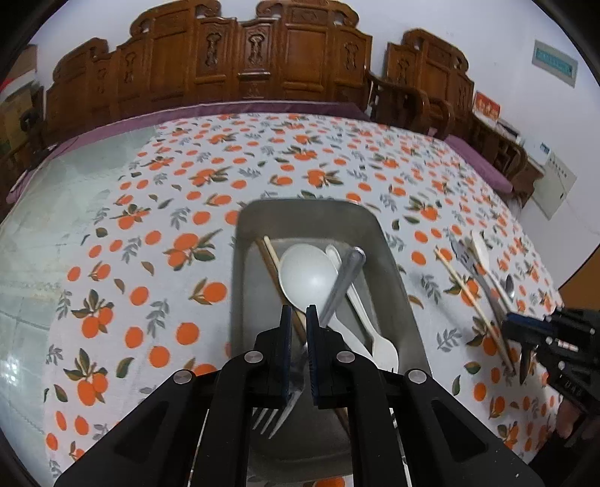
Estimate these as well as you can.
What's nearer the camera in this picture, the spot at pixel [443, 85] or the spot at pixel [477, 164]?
That would be the spot at pixel [477, 164].

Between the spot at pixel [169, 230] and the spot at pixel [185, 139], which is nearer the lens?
Going with the spot at pixel [169, 230].

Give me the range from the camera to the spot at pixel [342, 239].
Somewhere near 24.0 centimetres.

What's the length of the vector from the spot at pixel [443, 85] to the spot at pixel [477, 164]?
I get 63.8 centimetres.

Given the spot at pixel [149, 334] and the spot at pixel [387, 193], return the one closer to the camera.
The spot at pixel [149, 334] sits closer.

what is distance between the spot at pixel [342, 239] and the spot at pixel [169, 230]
About 19.5 centimetres apart.

